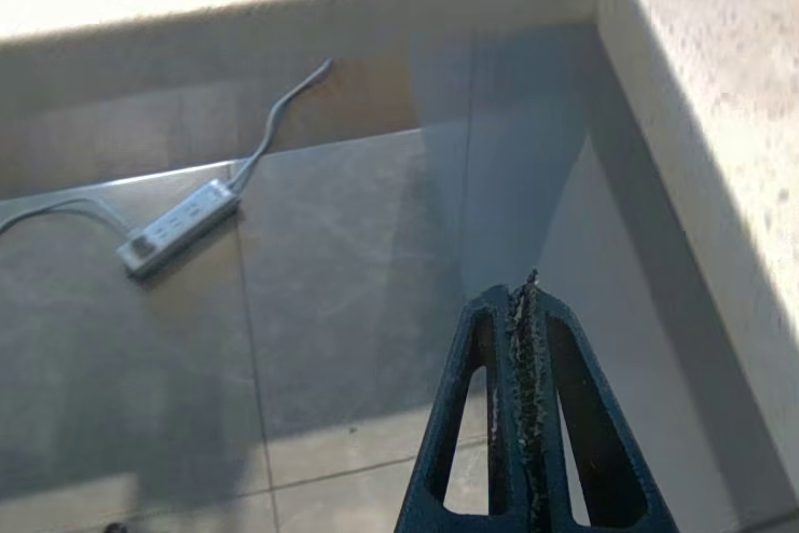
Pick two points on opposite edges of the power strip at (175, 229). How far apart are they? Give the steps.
Real size ≈ 20.1 cm
Edge pixels: (126, 266), (229, 189)
Size in the image = √((229 − 126)² + (266 − 189)²) = 129 px
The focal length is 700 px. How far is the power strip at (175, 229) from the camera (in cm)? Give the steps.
Distance from the camera = focal length × real size ÷ size in the image = 700 × 20.1 ÷ 129 = 109.1 cm
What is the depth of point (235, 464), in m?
0.996
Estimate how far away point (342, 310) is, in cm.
109.5
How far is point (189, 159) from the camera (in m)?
1.183
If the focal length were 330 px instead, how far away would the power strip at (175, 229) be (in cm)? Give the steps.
Distance from the camera = focal length × real size ÷ size in the image = 330 × 20.1 ÷ 129 = 51.4 cm
